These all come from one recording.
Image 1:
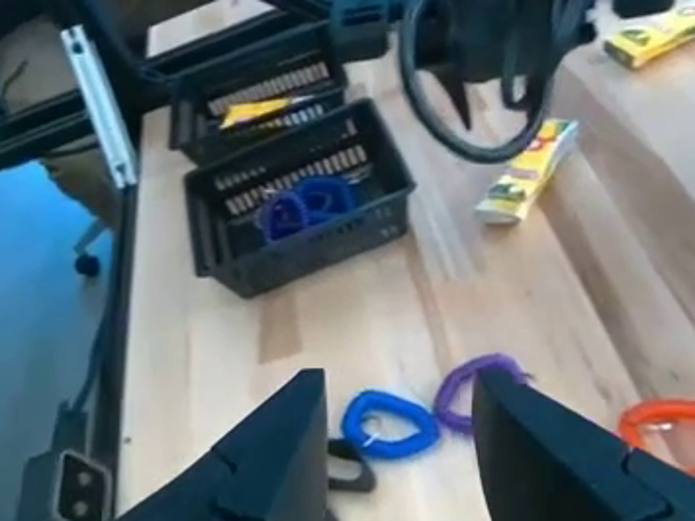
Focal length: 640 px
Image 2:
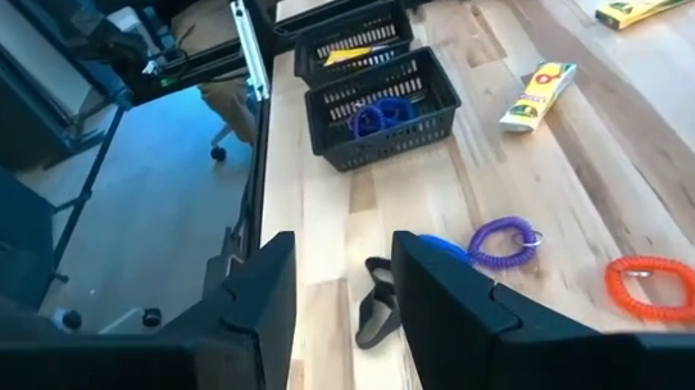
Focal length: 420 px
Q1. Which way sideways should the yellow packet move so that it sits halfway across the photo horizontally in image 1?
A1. Left

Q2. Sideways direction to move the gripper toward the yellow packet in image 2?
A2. Right

